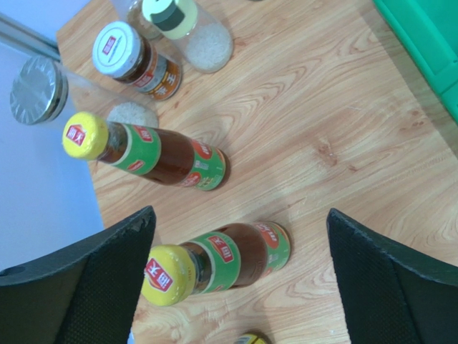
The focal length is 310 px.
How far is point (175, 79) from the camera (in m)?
0.400
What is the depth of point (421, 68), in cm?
27.1
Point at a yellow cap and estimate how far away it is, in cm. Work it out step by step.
Location: (86, 129)
Endpoints: (78, 158), (92, 114)
Size in the image = √((92 - 78)² + (158 - 114)²) = 46 px
Real size ≈ 3.1 cm
Depth = focal length · real size / size in the image = 310 · 3.1 / 46 = 20.9 cm
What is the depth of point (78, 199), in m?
0.474
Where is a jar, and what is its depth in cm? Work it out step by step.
Location: (128, 60)
Endpoints: (121, 82), (151, 44)
Size in the image = √((151 - 121)² + (82 - 44)²) = 48 px
Real size ≈ 5.5 cm
Depth = focal length · real size / size in the image = 310 · 5.5 / 48 = 35.5 cm
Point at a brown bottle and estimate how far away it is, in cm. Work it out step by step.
Location: (158, 154)
Endpoints: (141, 176), (152, 128)
Size in the image = √((152 - 141)² + (176 - 128)²) = 49 px
Real size ≈ 4.0 cm
Depth = focal length · real size / size in the image = 310 · 4.0 / 49 = 25.3 cm
